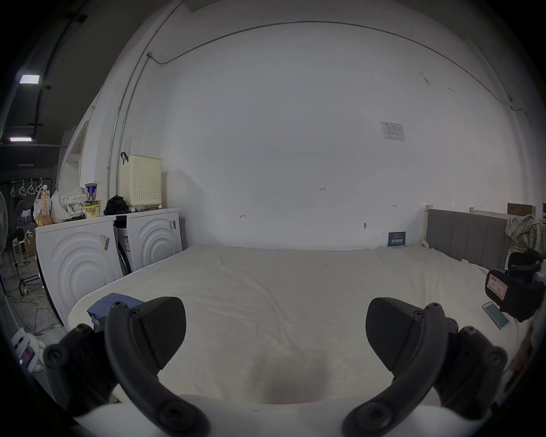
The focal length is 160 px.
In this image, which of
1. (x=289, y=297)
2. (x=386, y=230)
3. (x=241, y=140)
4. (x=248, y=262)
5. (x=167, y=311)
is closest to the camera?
(x=167, y=311)

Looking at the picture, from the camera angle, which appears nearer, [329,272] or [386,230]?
[329,272]

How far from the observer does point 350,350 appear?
28.9cm

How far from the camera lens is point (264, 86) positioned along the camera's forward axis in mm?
1164

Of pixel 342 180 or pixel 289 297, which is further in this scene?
pixel 342 180

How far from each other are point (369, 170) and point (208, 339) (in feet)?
4.554

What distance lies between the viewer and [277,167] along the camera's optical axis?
4.037 ft

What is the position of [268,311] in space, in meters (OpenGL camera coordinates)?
(-0.018, -0.309, -0.484)

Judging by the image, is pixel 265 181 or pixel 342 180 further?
pixel 265 181

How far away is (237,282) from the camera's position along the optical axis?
2.252 ft

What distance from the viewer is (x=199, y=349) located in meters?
0.303

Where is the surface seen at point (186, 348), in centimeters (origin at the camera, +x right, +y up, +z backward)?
(-22.9, -34.3, -29.7)

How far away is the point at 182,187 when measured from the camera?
1433 mm

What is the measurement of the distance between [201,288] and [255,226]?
75.9 cm

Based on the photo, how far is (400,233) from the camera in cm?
107.3

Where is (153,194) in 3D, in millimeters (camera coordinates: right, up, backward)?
(-1118, 228, -1238)

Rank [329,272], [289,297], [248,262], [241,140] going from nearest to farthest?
[289,297] → [329,272] → [248,262] → [241,140]

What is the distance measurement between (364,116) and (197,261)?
166.8cm

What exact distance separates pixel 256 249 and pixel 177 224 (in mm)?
757

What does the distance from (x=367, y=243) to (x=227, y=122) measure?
5.210 feet

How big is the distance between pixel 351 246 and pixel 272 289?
32.55 inches

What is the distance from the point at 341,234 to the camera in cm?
118.0

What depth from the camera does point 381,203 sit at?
3.588 ft
